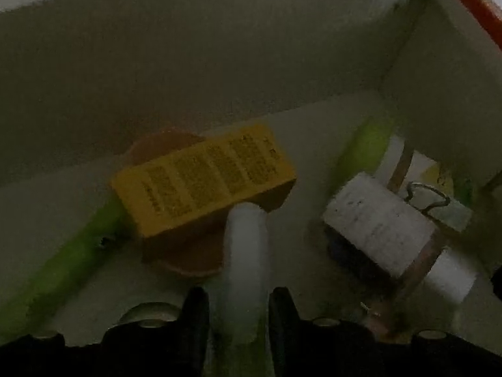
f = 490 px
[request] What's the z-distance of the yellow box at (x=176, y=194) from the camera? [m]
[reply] about 0.19 meters
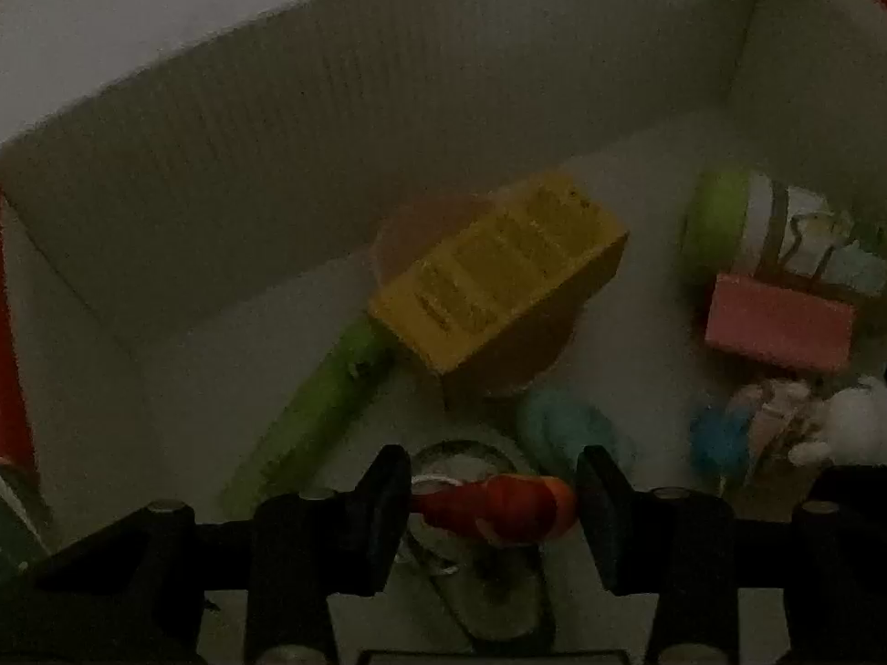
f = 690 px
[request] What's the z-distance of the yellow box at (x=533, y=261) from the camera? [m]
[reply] about 0.18 meters
